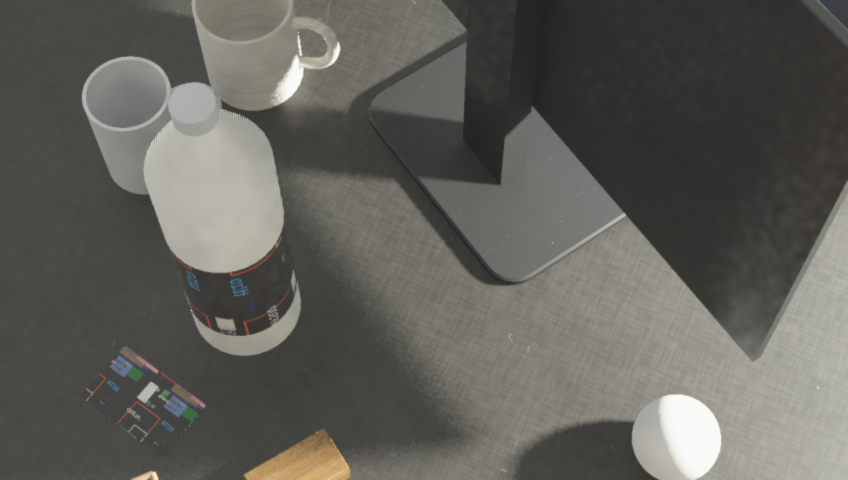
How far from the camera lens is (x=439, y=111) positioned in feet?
4.177

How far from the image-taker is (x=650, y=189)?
1.050 meters

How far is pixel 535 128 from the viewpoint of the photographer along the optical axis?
1265mm

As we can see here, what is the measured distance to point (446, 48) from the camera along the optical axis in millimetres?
1315

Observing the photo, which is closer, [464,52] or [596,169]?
[596,169]

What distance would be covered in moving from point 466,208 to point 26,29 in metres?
0.438

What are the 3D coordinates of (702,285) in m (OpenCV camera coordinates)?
(0.202, 0.033, 1.062)

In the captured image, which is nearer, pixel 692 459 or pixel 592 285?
pixel 692 459

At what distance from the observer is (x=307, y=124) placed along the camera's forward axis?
1280 mm

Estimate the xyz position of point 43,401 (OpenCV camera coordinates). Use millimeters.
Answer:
(-302, 128, 1165)

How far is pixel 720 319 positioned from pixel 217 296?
14.50 inches

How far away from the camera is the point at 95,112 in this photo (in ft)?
3.949

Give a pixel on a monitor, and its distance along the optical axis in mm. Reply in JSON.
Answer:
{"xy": [650, 125], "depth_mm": 995}

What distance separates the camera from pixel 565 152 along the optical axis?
125.4 centimetres

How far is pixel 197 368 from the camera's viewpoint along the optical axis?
1177 millimetres

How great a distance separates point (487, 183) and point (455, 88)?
3.88 inches

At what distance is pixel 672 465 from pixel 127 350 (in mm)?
441

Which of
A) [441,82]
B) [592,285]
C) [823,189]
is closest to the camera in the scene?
[823,189]
